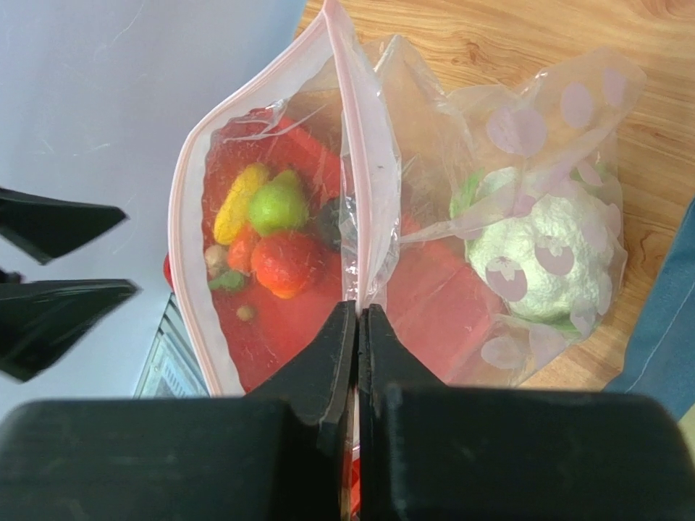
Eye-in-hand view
Prompt: What distance is the surface at [570, 262] from the camera at?
Response: 267 millimeters

Prompt: Tell me: the zipper located at [361, 163] or the white-green cauliflower located at [540, 260], which is nearer the camera?
Response: The zipper

Prompt: Compared with the surface at [541, 234], is the surface at [642, 229] closer to the camera?
Response: No

Prompt: What's the camera's distance to the surface at [158, 153]?
Response: 672 millimeters

Prompt: Report the depth difference of the surface at [541, 24] with respect to the surface at [423, 376].
Response: 323 millimeters

